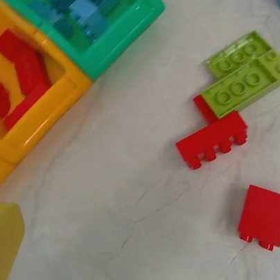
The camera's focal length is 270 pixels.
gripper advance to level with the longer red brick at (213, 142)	13.7 centimetres.
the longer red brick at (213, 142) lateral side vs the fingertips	Right.
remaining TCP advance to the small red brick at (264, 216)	8.5 centimetres.
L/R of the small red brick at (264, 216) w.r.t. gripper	Right.
